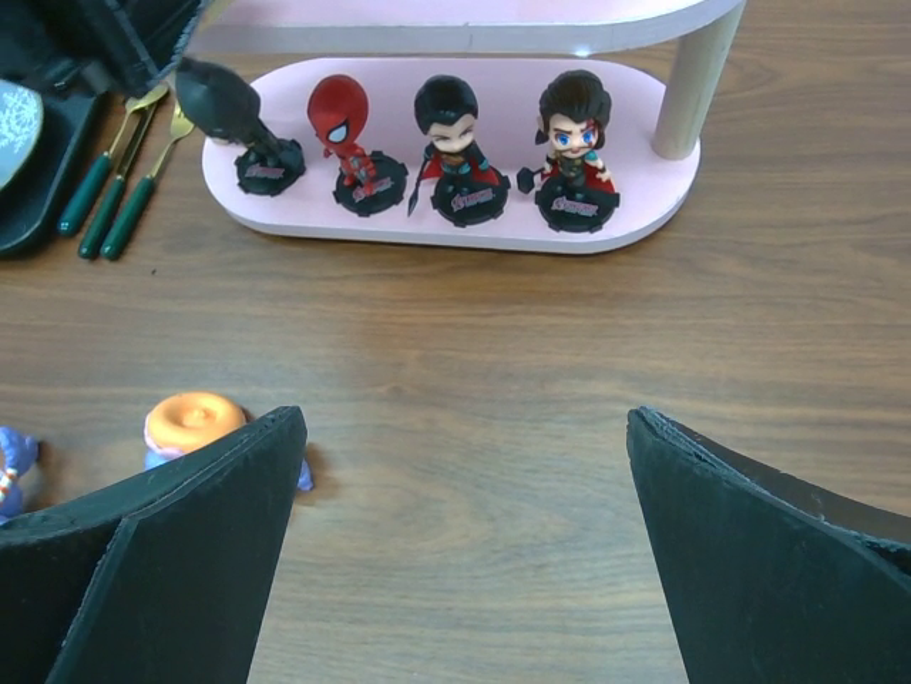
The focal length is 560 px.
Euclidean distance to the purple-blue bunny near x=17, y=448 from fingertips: 14.9 inches.
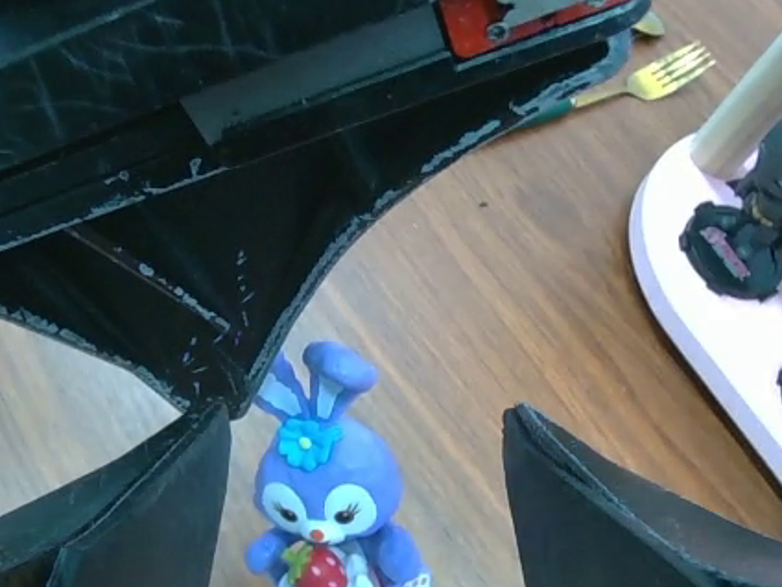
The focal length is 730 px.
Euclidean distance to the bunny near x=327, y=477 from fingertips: 1.1 inches.
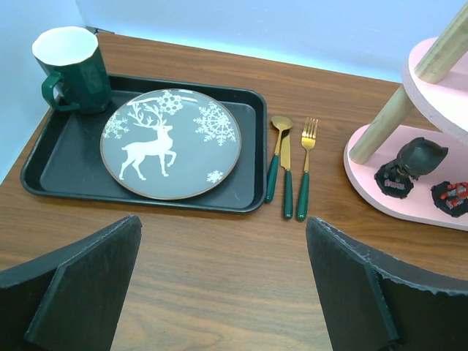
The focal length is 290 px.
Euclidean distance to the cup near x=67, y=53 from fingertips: 15.1 inches.
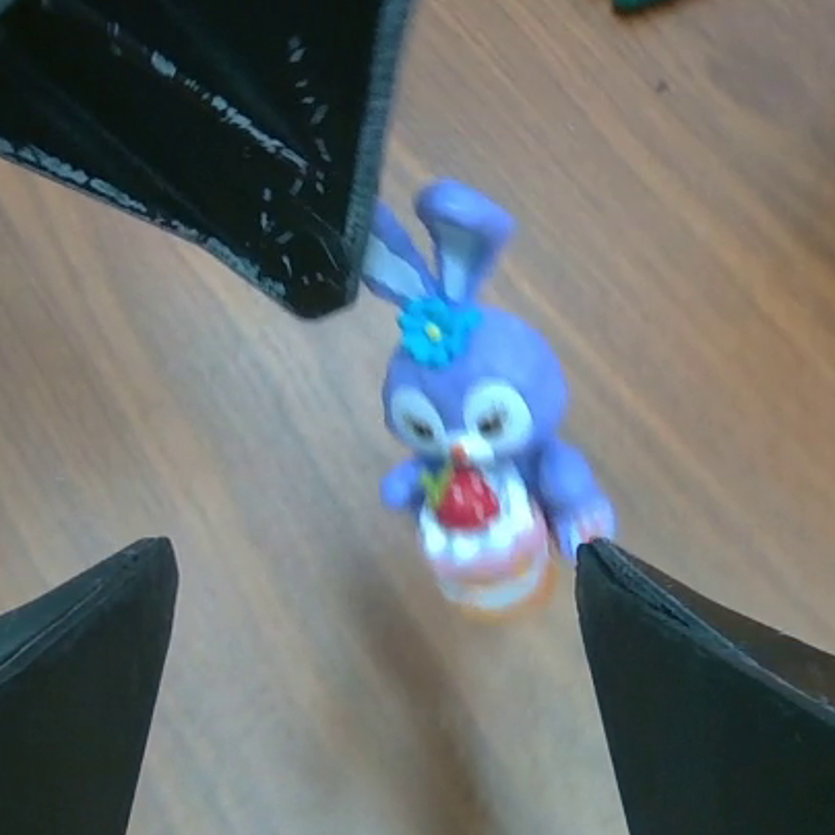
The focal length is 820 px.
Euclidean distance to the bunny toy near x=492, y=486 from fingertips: 1.1 inches.
